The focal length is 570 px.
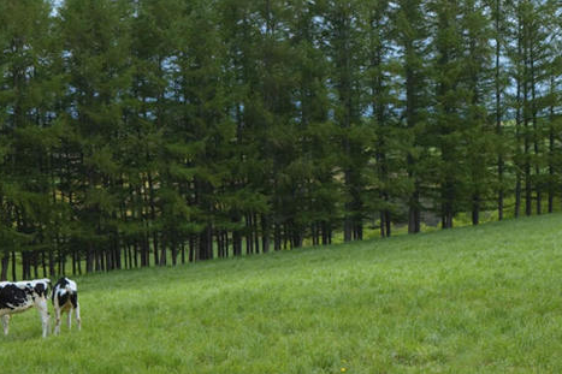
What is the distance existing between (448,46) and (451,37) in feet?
3.36

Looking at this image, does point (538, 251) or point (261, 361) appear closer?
point (261, 361)

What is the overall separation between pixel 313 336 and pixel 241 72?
26.2 m

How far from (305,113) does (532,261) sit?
20923mm

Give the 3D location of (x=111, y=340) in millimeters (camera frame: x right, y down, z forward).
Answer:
(-2693, 2428, 9040)

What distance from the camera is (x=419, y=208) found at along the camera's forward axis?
3587 centimetres

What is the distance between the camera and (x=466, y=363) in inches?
278

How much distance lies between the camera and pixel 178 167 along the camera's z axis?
28.6 m

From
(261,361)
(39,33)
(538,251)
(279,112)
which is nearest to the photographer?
(261,361)

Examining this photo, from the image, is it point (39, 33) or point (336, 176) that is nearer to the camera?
point (39, 33)

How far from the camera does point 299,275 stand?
52.0ft

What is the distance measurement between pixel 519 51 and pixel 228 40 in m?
19.6

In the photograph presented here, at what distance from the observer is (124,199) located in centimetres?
3070

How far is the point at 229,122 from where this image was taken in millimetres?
29634

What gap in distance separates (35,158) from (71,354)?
939 inches

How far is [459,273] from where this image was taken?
12.8 m

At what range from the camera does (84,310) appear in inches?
488

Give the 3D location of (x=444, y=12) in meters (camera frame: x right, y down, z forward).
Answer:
(9.81, -10.52, 34.12)

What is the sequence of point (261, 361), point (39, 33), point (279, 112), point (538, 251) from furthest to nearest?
point (279, 112), point (39, 33), point (538, 251), point (261, 361)

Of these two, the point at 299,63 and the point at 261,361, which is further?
the point at 299,63

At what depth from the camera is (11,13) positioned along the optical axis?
26294 millimetres

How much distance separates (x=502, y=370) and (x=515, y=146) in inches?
1275

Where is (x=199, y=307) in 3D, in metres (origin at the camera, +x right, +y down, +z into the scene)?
(-1.66, 2.41, 11.55)
